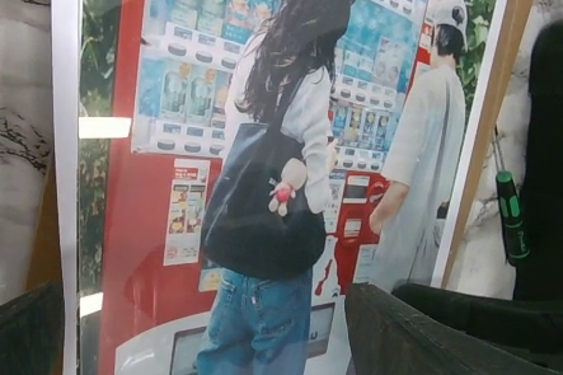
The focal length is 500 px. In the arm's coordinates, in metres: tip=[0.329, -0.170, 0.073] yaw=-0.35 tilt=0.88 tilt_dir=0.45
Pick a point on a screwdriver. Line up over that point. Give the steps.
Screwdriver: pixel (515, 244)
Where the gripper would land: (126, 256)
Gap right in the image ≈ 0.354 m
Gap up in the image ≈ -0.068 m (measured parallel to the ground, though from here the point appears above the landing spot)
Image right, in the arm's axes = (cos(yaw), sin(yaw)) = (cos(-0.35), sin(-0.35)) = (0.939, -0.343)
Image up, in the arm's axes = (-sin(yaw), cos(yaw)) = (0.343, 0.939)
Move = gap right × image right + gap up × image up = 0.354 × (0.939, -0.343) + (-0.068) × (0.343, 0.939) = (0.309, -0.185) m
Goal = tip + move = (0.329, -0.170) + (0.309, -0.185) = (0.638, -0.355) m
Distance to move = √(0.309² + (-0.185)²) = 0.360 m
Lined up before moving (within 0.02 m)? 0.360 ≥ 0.02, so no
